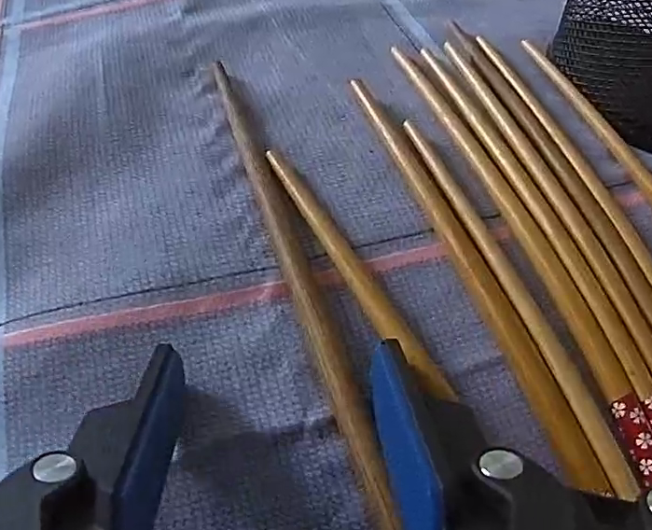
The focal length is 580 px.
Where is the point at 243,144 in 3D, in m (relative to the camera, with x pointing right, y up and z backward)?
(-0.025, 0.036, -0.170)

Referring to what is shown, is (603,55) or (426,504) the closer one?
(426,504)

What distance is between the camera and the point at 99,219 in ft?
0.50

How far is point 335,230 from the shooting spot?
154 mm

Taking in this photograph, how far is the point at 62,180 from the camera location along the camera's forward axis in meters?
0.16

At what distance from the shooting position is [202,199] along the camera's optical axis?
15.9 cm

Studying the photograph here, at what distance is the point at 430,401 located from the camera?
0.10m

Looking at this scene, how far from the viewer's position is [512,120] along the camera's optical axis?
7.17 inches

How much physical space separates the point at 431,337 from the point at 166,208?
0.08 metres

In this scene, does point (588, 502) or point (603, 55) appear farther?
point (603, 55)

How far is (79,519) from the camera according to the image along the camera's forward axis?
6.9 centimetres

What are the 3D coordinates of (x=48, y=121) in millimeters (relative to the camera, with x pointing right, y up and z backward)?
(-92, 47, -171)

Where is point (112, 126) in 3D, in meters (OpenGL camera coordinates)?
(-0.068, 0.044, -0.172)

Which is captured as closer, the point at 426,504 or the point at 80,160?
the point at 426,504

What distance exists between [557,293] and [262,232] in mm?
81

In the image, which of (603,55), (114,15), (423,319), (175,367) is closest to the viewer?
(175,367)

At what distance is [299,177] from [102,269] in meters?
0.06

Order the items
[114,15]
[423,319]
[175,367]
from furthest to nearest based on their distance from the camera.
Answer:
[114,15]
[423,319]
[175,367]

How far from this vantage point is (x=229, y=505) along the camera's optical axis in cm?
11.3

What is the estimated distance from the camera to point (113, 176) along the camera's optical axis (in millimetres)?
160

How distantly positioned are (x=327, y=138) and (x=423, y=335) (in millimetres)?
71

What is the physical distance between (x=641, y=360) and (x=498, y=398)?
0.04 metres

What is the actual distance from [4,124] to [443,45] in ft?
0.55
